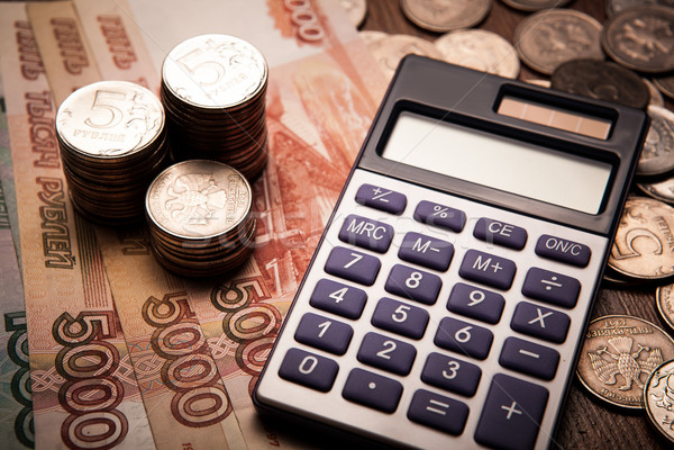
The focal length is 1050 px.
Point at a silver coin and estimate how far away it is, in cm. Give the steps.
Position in the image: (109, 119)
Edges: (56, 125), (163, 114)
Apparent size = sqrt((163 - 56)^2 + (125 - 114)^2) = 108 px
Real size: about 2.5 cm
Depth = focal length * real size / apparent size = 1050 * 2.5 / 108 = 24.3 cm
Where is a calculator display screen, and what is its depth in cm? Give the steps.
Position in the image: (499, 163)
Edges: (391, 134), (604, 190)
Apparent size = sqrt((604 - 391)^2 + (190 - 134)^2) = 220 px
Real size: about 5.3 cm
Depth = focal length * real size / apparent size = 1050 * 5.3 / 220 = 25.3 cm
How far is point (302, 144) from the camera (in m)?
0.28
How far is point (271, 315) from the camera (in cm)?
24.8
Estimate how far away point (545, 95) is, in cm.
26.0
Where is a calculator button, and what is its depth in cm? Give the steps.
Position in the image: (438, 412)
Edges: (411, 403), (465, 421)
Apparent size = sqrt((465 - 411)^2 + (421 - 403)^2) = 57 px
Real size: about 1.2 cm
Depth = focal length * real size / apparent size = 1050 * 1.2 / 57 = 22.1 cm
